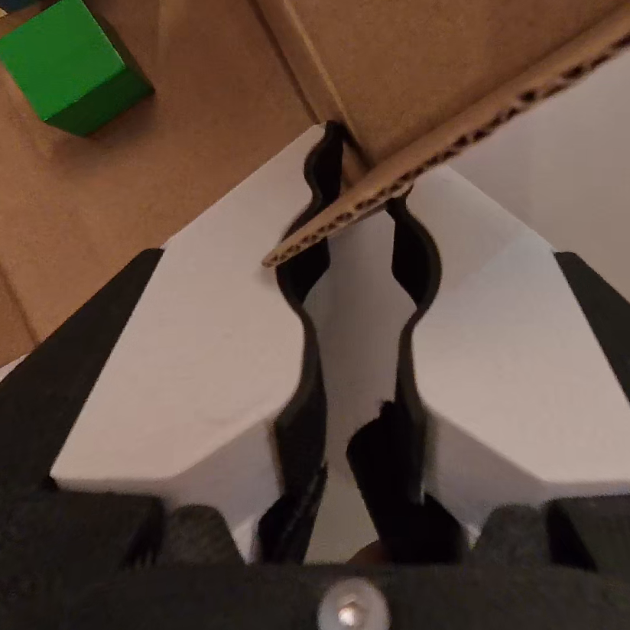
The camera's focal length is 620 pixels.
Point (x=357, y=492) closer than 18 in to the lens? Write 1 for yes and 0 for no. 1
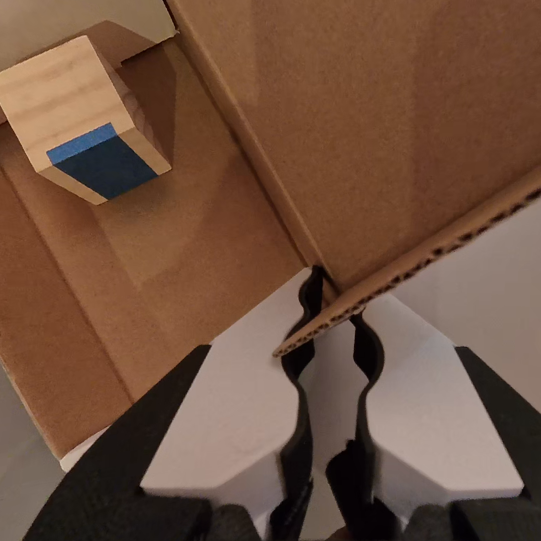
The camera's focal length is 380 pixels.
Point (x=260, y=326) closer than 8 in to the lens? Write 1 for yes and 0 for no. 1
